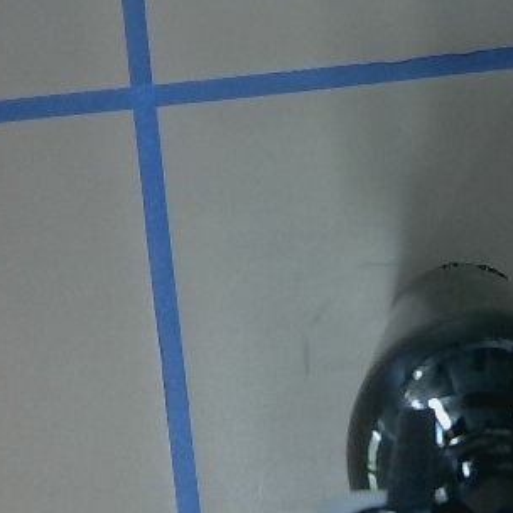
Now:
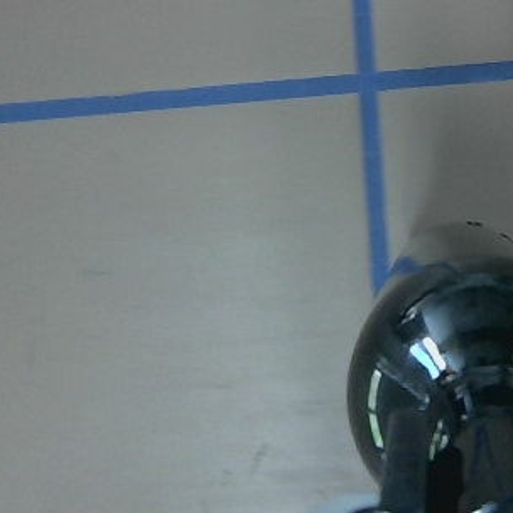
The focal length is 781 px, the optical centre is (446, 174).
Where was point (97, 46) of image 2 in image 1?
[404, 2]
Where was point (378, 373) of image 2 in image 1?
moved
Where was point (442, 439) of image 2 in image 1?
moved
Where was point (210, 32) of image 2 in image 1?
out of view
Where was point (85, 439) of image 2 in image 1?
hidden
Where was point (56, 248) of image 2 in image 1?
[364, 238]
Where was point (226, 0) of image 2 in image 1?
out of view
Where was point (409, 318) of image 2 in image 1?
moved
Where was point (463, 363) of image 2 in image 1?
moved
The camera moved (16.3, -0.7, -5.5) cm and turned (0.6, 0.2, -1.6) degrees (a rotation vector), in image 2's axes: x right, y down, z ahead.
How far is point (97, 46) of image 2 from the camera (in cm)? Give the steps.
In image 1: (404, 2)
Lens distortion: small
With the camera's turn undone = (404, 2) rotated by (-0.6, -0.2, 1.6) degrees = (406, 9)
Shift in x = 406 − 97 = 309 px
Pixels from centre = 406 − 446 = -40 px
Depth = (focal length × move right − pixels from centre × move ahead) / shift = (781 × 16.3 − (-40) × (-5.5)) / 309 = (12730.3 − 220) / 309 = 12510.3 / 309 = 40.5 cm
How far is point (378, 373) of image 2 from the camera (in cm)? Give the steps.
In image 1: it moved, so can't triangulate
Depth ≈ 20.4 cm
